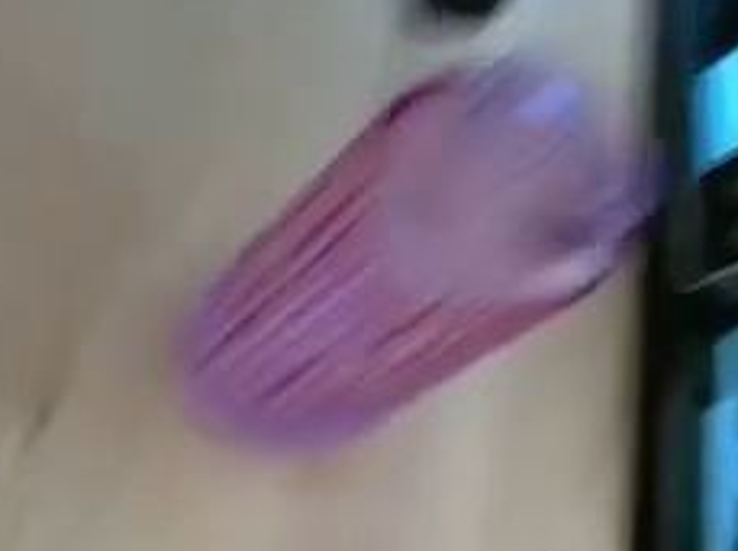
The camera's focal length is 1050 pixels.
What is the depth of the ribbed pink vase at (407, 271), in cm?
16.6
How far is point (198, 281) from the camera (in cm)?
20.7
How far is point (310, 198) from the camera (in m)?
0.172
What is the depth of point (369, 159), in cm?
16.0
